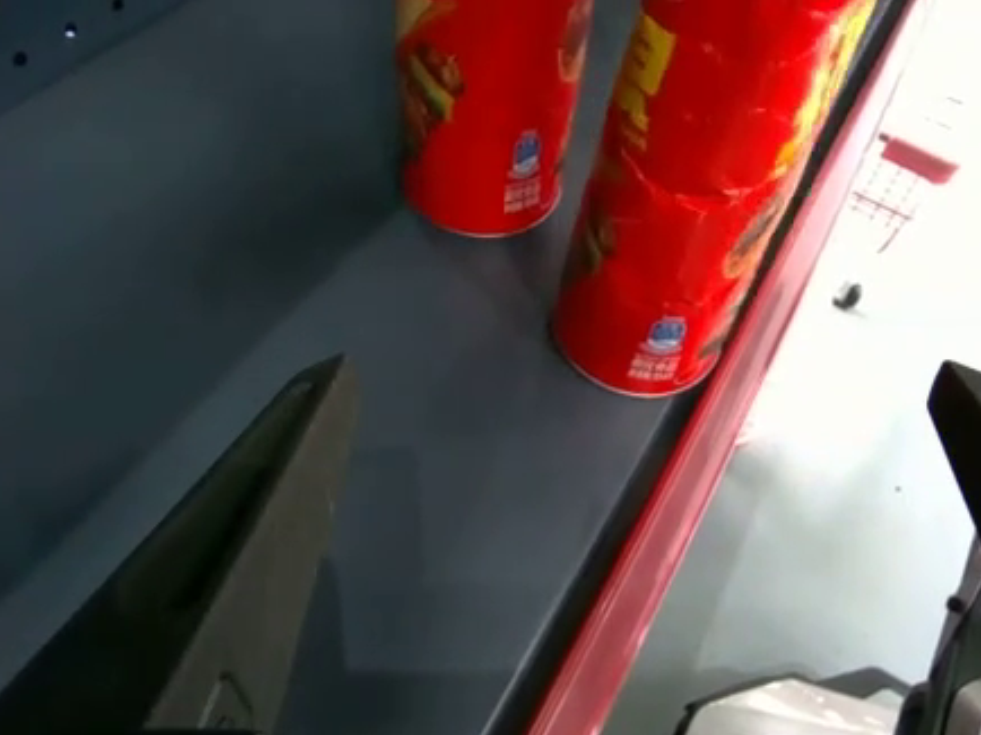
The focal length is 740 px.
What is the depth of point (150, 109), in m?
0.308
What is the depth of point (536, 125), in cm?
25.5
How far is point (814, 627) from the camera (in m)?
1.265
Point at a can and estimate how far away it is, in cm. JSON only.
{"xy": [487, 50], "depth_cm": 22.5}
